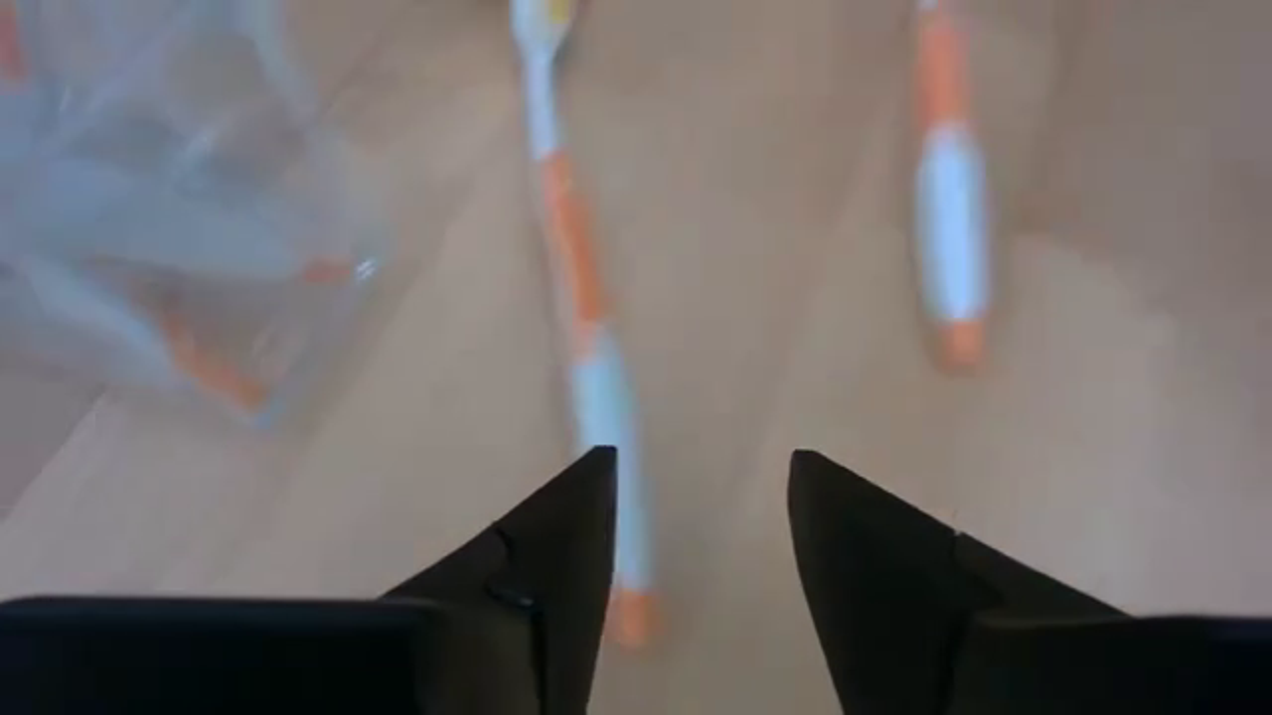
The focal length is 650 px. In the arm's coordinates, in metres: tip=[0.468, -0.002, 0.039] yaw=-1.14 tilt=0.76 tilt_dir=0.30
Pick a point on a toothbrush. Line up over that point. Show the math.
Toothbrush: pixel (633, 622)
Going straight down, the gripper lands at: (666, 517)
Error right in the image ~ -0.008 m
Error up in the image ~ -0.023 m
Image right, in the arm's axes = (cos(yaw), sin(yaw)) = (cos(-1.14), sin(-1.14)) = (0.418, -0.909)
Image up, in the arm's axes = (-sin(yaw), cos(yaw)) = (0.909, 0.418)
Move = error right * image right + error up * image up = -0.008 * (0.418, -0.909) + (-0.023) * (0.909, 0.418) = (-0.024, -0.002) m
Target = tip + move = (0.468, -0.002) + (-0.024, -0.002) = (0.444, -0.004) m
Distance to move = sqrt((-0.024)**2 + (-0.002)**2) = 0.024 m
Lined up before the move (within 0.02 m)? 0.024 >= 0.02, so no
